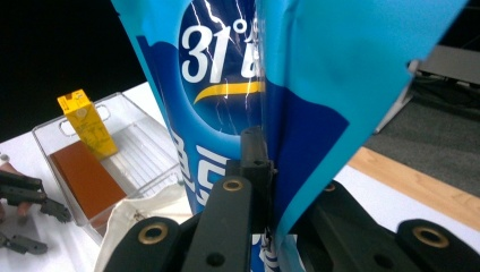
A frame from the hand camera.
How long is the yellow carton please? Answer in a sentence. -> I make the yellow carton about 11.8 centimetres.
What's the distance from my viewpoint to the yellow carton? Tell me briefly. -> 37.9 centimetres, roughly.
